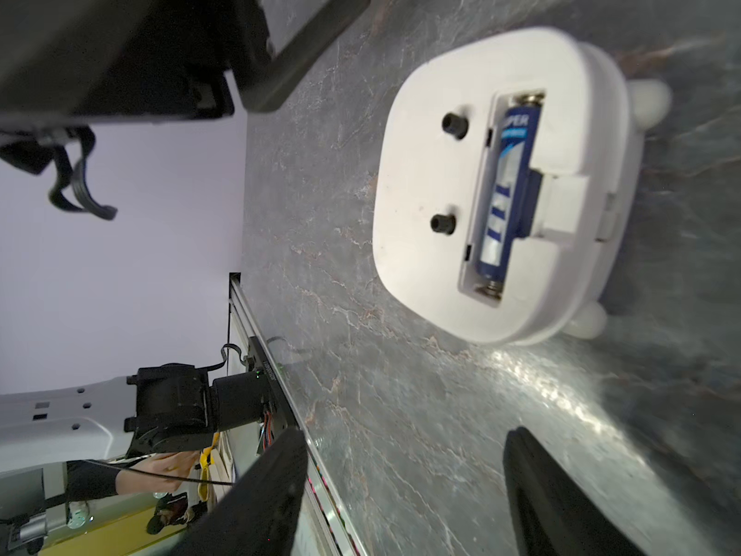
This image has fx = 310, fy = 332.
Q: Tell me the sideways distance I'd have to cover to line up with the battery. Measure in centimeters.
A: 3.2 to the right
Q: gripper pushed 6cm where it points... still short of the battery? Yes or no?
A: No
Q: Looking through the gripper camera, what's the vertical distance between the gripper's aim line and the battery, in centimeters?
A: 6.8 up
